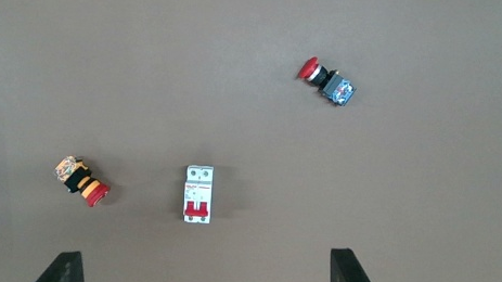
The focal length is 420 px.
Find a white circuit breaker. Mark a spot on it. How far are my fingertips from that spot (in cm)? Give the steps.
Where the fingertips would meet: at (206, 257), depth ≈ 16.4 cm
White circuit breaker: at (197, 195), depth ≈ 56.7 cm
Forward = object depth - fingertip depth = 56.7 - 16.4 = 40.3 cm
Right of the fingertips ≈ -3.9 cm
Down from the fingertips ≈ 6.3 cm
Distance = sqrt(forward^2 + right^2 + down^2) = sqrt(40.3^2 + (-3.9)^2 + 6.3^2) = 41.0 cm
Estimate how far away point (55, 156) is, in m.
0.626
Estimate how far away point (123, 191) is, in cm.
62.9
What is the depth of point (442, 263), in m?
0.640
